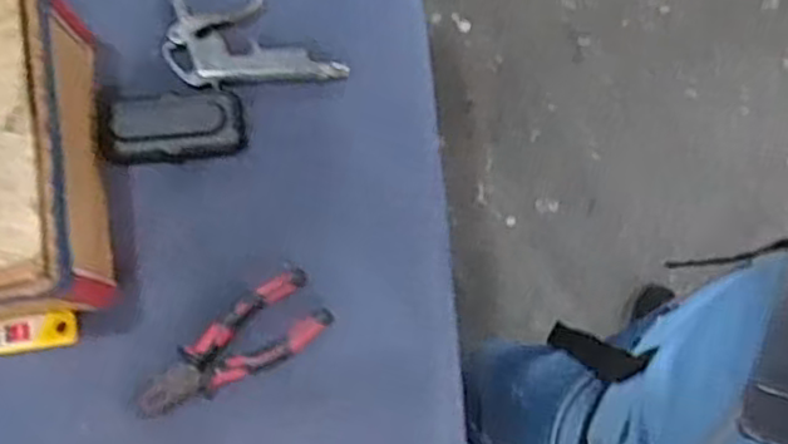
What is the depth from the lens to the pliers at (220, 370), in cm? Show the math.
Edges: (137, 397), (305, 285)
Actual span parallel to the image plane ≈ 14.9 cm
Span in pixels = √((305 − 137)² + (397 − 285)²) = 202 px
Focal length ≈ 830 px
Distance = focal length × actual span / span in pixels = 830 × 14.9 / 202 = 61.2 cm
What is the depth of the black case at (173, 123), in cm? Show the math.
Edges: (100, 137), (244, 120)
Actual span parallel to the image plane ≈ 11.2 cm
Span in pixels = √((244 − 100)² + (137 − 120)²) = 145 px
Distance = focal length × actual span / span in pixels = 830 × 11.2 / 145 = 64.1 cm
